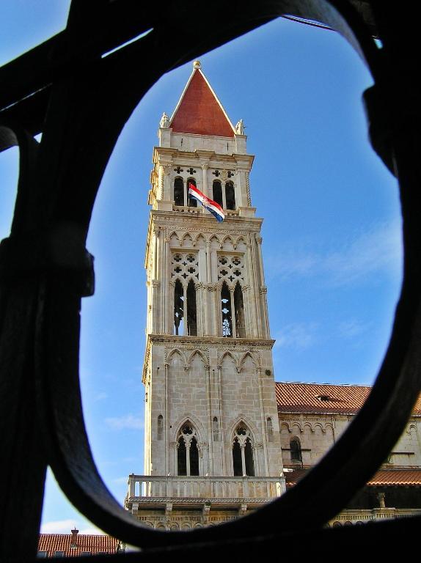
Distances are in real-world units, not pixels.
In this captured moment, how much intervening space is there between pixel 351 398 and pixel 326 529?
29.7m

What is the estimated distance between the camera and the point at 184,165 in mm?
26844

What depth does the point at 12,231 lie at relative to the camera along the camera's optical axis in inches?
43.3

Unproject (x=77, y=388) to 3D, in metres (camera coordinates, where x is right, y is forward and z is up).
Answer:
(-0.22, 0.96, -0.18)

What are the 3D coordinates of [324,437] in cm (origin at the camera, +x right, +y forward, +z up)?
(501, 2530, -685)

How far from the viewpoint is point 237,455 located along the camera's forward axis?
20516 mm

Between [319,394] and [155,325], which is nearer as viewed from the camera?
[155,325]

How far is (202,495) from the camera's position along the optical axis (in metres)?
18.7

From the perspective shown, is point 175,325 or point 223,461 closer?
point 223,461

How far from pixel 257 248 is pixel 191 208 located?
11.2ft

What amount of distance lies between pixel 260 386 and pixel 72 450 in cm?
2107

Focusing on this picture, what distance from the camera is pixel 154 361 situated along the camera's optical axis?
21.2m

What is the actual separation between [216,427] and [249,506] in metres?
2.94

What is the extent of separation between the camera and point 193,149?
2747cm

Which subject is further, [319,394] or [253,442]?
[319,394]

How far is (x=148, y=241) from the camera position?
27.2 metres

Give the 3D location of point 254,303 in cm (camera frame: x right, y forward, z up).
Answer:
(176, 2325, -87)

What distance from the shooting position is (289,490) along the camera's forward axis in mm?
720

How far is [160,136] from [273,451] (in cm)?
1549

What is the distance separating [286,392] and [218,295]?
314 inches

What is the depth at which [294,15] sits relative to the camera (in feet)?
3.56

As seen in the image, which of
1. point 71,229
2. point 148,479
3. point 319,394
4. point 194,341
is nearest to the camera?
point 71,229

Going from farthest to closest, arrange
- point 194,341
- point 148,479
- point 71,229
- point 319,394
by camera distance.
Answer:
point 319,394, point 194,341, point 148,479, point 71,229
